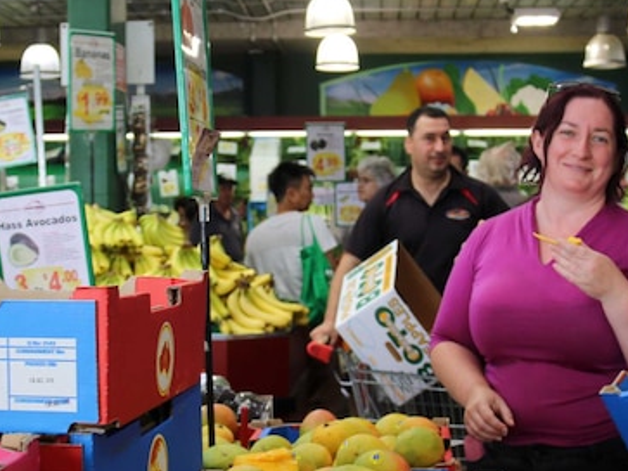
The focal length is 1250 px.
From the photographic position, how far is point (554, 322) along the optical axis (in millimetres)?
2584

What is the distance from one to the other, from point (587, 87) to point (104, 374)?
1382 millimetres

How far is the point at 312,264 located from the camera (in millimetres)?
7699

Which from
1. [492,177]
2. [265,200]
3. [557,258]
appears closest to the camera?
[557,258]

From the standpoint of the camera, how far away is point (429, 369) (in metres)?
3.46

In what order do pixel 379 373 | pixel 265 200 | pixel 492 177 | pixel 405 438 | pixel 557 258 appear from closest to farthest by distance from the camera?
1. pixel 557 258
2. pixel 405 438
3. pixel 379 373
4. pixel 492 177
5. pixel 265 200

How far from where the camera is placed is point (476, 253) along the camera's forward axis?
2.80 metres

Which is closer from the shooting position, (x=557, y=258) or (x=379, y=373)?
(x=557, y=258)

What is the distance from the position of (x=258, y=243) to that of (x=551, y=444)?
529cm

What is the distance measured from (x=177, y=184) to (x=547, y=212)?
43.3 ft

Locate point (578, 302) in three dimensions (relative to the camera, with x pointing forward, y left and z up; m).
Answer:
(2.57, -0.53, -0.14)

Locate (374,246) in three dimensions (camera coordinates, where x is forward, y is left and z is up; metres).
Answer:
(4.78, -0.23, -0.04)

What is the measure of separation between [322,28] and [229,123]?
7221 millimetres

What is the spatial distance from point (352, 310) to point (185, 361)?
1.32 m

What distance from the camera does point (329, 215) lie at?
14718 mm

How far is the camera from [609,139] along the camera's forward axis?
2.65m

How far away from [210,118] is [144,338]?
1.41 m

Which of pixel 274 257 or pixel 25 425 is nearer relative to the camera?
pixel 25 425

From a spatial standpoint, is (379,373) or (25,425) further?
(379,373)

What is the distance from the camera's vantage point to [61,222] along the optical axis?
3311 millimetres

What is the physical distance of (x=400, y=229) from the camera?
15.5 ft

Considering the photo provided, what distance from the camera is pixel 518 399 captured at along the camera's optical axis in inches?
104

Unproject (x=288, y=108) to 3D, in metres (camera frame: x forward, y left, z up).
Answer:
(20.56, 0.43, 2.06)
